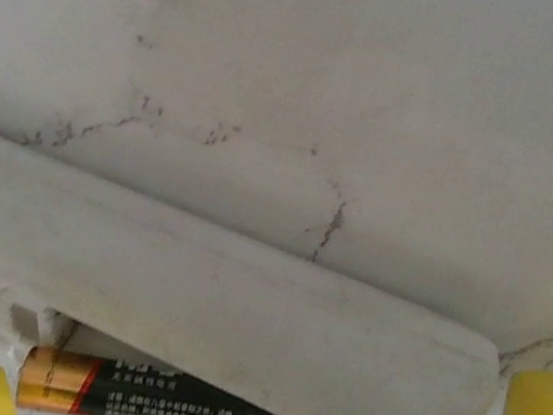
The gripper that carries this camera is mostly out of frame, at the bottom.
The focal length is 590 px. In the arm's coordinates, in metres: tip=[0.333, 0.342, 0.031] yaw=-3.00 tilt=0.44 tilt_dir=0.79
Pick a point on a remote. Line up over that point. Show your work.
Remote: pixel (168, 261)
Spot straight below the gripper: (259, 398)
Gap right in the image ≈ -0.016 m
Gap up in the image ≈ 0.021 m
Image right, in the arm's axes = (cos(yaw), sin(yaw)) = (cos(-3.00), sin(-3.00)) = (-0.990, -0.141)
Image up, in the arm's axes = (-sin(yaw), cos(yaw)) = (0.141, -0.990)
Move = gap right · image right + gap up · image up = -0.016 · (-0.990, -0.141) + 0.021 · (0.141, -0.990) = (0.019, -0.019) m
Target = tip + move = (0.333, 0.342) + (0.019, -0.019) = (0.352, 0.323) m
Length of the move = √(0.019² + (-0.019)²) = 0.027 m
Lined up before the move (within 0.02 m)? 0.027 ≥ 0.02, so no
